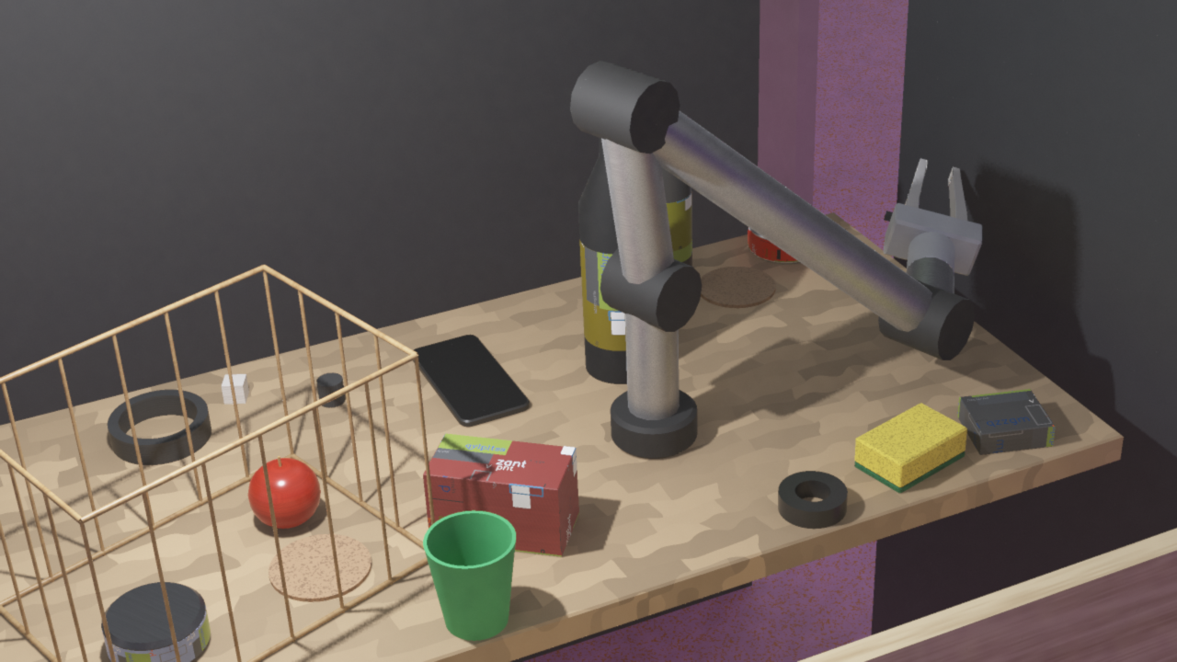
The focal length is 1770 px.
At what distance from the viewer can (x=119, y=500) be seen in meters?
1.29

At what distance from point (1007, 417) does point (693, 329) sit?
1.183ft

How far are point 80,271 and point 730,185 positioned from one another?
0.80 meters

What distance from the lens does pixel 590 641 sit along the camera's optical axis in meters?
2.54

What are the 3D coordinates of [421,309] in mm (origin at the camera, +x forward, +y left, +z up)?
(2159, 204, 26)

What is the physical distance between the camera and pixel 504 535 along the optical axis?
4.806 ft

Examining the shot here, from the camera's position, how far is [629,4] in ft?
6.83

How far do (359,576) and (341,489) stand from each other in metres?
0.13

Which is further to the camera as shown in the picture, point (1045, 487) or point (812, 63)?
point (812, 63)

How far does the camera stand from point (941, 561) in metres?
2.26

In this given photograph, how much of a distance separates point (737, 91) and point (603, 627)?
0.90m

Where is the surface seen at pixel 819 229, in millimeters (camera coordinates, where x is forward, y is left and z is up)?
(1608, -210, 92)

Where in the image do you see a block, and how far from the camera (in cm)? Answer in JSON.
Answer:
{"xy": [239, 389], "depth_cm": 177.6}

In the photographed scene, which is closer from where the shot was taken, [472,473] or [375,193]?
[472,473]

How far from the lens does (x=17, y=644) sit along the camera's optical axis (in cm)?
148.1

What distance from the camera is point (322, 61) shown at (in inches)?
76.90

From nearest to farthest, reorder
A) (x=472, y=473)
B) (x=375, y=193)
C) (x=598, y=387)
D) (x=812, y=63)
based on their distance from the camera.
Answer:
(x=472, y=473), (x=598, y=387), (x=375, y=193), (x=812, y=63)

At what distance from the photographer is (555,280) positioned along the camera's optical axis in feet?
7.29
